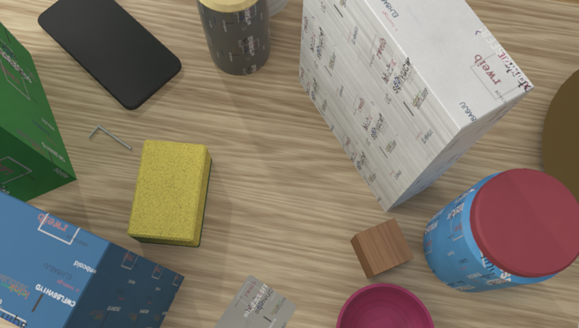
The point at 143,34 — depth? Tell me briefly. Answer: About 53.8 cm from the camera.
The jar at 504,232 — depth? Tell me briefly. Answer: About 34.7 cm from the camera.
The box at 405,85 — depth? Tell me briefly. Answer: About 31.3 cm from the camera.
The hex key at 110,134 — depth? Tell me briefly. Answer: About 50.8 cm from the camera.
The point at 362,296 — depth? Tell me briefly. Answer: About 44.9 cm from the camera.
